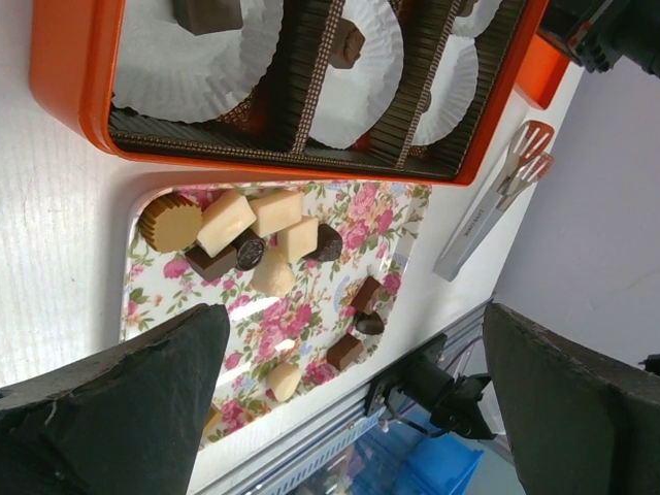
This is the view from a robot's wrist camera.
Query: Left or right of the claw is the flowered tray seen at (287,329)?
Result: left
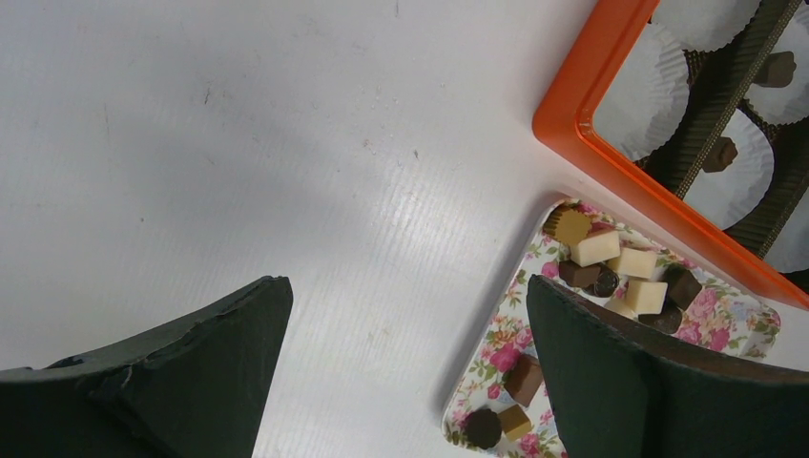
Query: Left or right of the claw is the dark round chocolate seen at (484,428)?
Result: right
